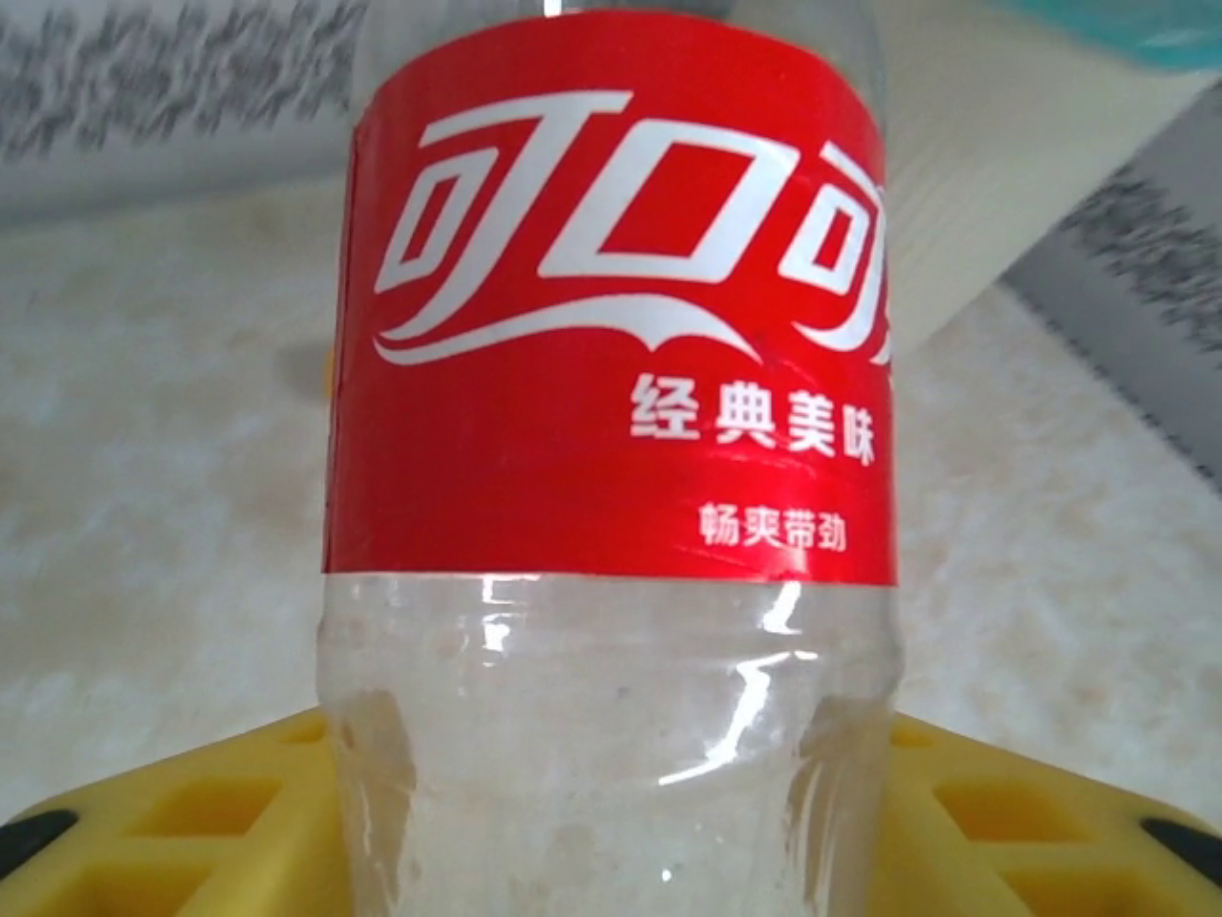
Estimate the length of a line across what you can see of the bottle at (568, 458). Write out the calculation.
Real size ≈ 5.2 cm
Edge pixels: (331, 458), (890, 458)
Size in the image = 890 - 331 = 559 px
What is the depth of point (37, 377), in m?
0.361
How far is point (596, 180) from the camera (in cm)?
5.9
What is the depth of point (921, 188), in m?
0.382
